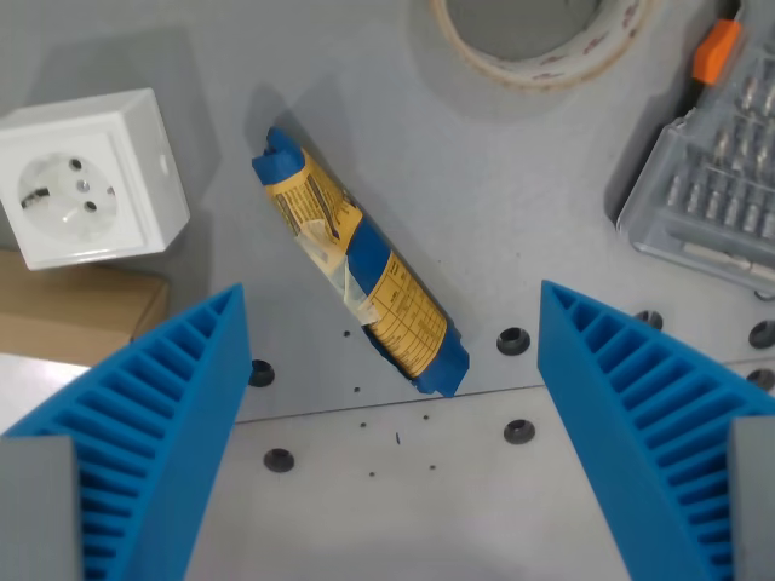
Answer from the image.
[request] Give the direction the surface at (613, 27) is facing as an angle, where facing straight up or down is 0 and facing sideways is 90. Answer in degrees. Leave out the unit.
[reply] 89
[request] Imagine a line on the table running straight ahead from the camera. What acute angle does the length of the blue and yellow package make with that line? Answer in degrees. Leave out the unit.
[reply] 34
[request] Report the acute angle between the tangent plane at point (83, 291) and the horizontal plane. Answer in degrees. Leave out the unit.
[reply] 89
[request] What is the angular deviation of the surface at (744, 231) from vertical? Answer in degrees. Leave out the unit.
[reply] 83
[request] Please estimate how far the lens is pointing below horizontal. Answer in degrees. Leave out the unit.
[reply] 64
